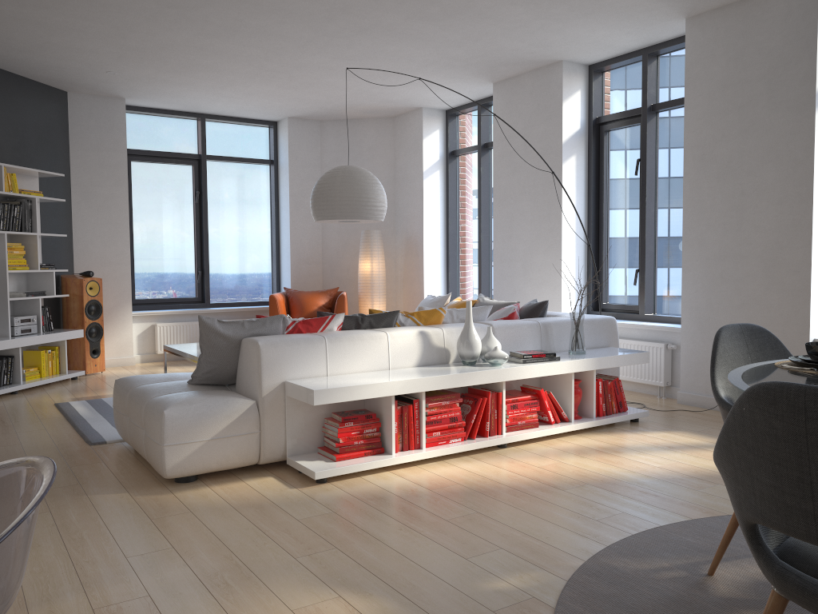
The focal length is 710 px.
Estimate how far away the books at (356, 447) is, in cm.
395.7
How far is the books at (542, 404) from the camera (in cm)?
464.1
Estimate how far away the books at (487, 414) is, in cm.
438.7
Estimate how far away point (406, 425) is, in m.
4.049
